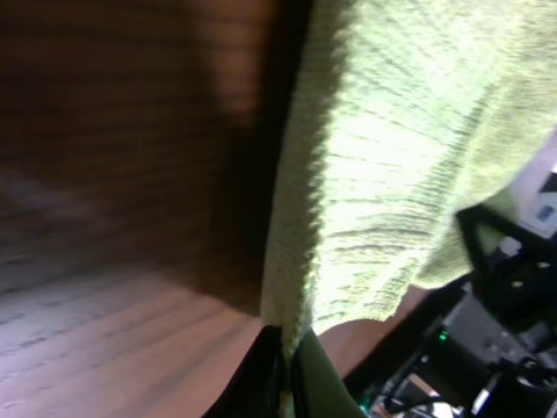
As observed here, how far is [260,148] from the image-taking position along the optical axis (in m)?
0.09

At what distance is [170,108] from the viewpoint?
0.07 meters

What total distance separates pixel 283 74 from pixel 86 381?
0.292ft

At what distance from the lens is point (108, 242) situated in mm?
76

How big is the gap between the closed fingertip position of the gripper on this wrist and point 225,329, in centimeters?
4.3

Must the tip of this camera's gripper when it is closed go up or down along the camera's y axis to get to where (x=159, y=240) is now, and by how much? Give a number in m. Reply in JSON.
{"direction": "up", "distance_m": 0.027}

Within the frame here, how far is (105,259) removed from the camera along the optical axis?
7.7 cm

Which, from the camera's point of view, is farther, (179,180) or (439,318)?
(439,318)

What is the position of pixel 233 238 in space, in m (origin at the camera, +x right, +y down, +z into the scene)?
(-0.012, 0.008, 0.105)

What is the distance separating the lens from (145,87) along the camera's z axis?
0.207 feet

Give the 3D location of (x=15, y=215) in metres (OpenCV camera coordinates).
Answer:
(-0.042, 0.001, 0.060)

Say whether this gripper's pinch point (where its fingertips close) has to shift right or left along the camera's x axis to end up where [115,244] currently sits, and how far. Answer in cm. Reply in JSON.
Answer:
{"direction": "left", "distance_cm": 3.4}

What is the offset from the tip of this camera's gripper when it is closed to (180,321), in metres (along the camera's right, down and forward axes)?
(-0.029, -0.001, 0.014)

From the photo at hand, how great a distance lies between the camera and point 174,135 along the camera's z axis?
0.238 feet

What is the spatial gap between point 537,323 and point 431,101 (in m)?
0.18

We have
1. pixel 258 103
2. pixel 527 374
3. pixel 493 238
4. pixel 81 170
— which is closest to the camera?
pixel 81 170

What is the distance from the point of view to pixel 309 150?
3.81 inches

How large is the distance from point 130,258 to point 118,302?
13 millimetres

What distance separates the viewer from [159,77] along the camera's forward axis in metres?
0.06

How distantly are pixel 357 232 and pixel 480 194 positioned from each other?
0.482 feet

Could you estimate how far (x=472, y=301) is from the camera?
44.2 cm

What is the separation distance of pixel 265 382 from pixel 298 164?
54 mm

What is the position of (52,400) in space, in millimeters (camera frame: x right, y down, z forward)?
(-54, 46, 90)

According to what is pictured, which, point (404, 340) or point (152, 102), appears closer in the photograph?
point (152, 102)

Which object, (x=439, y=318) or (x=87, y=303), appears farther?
(x=439, y=318)

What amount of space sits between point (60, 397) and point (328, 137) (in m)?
0.09

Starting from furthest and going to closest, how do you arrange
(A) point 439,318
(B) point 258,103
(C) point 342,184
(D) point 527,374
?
(A) point 439,318 → (D) point 527,374 → (C) point 342,184 → (B) point 258,103
